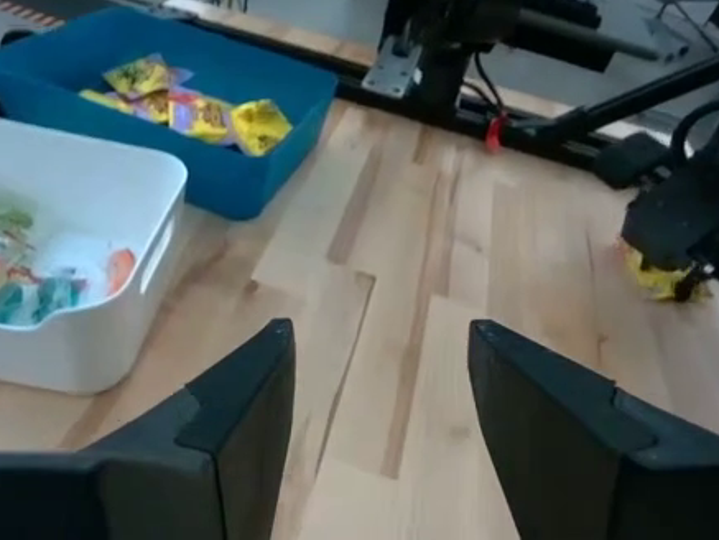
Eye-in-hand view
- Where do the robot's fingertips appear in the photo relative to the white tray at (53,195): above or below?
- Below
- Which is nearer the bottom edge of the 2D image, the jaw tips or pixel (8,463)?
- Pixel (8,463)
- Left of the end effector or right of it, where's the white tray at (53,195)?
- Left
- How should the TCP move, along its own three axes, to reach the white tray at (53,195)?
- Left by 0.204 m, down by 0.034 m, forward by 0.255 m
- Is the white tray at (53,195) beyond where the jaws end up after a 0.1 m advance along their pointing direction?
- Yep
